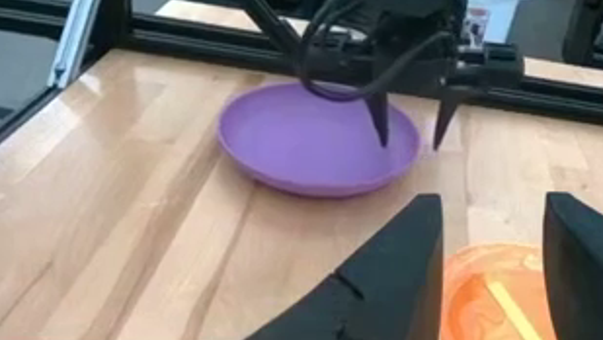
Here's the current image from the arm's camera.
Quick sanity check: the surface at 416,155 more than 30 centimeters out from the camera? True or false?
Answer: True
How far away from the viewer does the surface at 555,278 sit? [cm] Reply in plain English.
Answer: Maybe 9.2 centimeters.
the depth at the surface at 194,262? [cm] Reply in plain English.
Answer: It's about 46.8 centimeters away.
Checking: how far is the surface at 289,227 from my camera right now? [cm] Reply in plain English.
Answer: 50.4 centimeters or so.
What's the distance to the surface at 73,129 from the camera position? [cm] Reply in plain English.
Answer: Roughly 59.5 centimeters.
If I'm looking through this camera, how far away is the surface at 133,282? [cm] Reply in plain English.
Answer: About 45.0 centimeters from the camera.
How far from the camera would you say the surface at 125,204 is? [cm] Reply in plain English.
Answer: Looks like 51.7 centimeters.
